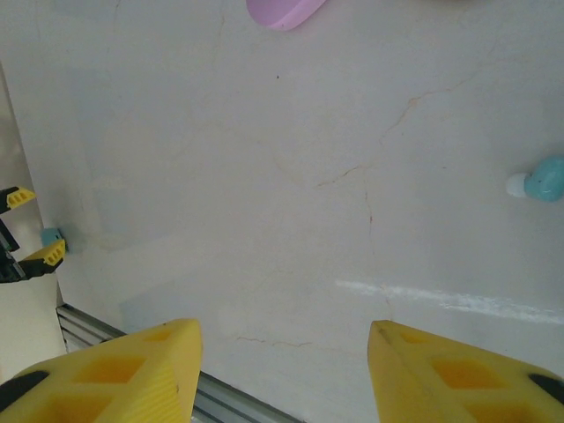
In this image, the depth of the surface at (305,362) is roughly 11.5 in.
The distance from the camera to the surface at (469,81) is 6.9 in.
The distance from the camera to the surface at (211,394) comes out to 15.8 in.
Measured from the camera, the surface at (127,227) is 17.3 in away.
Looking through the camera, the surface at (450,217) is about 7.7 in away.
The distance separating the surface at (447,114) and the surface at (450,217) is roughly 2.2 in.
